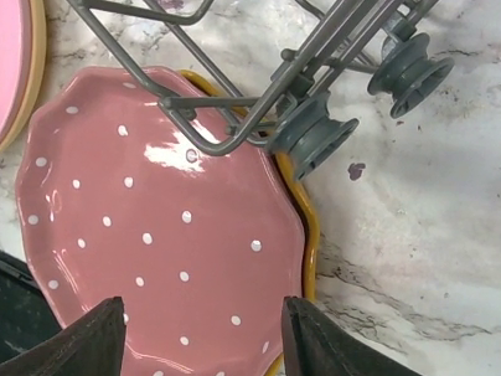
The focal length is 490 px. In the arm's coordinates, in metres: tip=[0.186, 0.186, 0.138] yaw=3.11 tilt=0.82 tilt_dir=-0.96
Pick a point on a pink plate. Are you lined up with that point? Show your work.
Pink plate: pixel (164, 227)
Where the gripper would land if it went straight down: (346, 231)
Error right in the image: about -0.098 m
Error up in the image: about -0.002 m
Image right, in the arm's axes = (cos(yaw), sin(yaw)) = (cos(3.11), sin(3.11)) = (-1.000, 0.032)
Image up, in the arm's axes = (-sin(yaw), cos(yaw)) = (-0.032, -1.000)
Move = error right * image right + error up * image up = -0.098 * (-1.000, 0.032) + (-0.002) * (-0.032, -1.000) = (0.098, -0.001) m
New position = tip + move = (0.186, 0.186) + (0.098, -0.001) = (0.284, 0.185) m
Distance to move = sqrt(0.098^2 + (-0.001)^2) = 0.098 m
Lined up (within 0.02 m)? 0.098 >= 0.02, so no
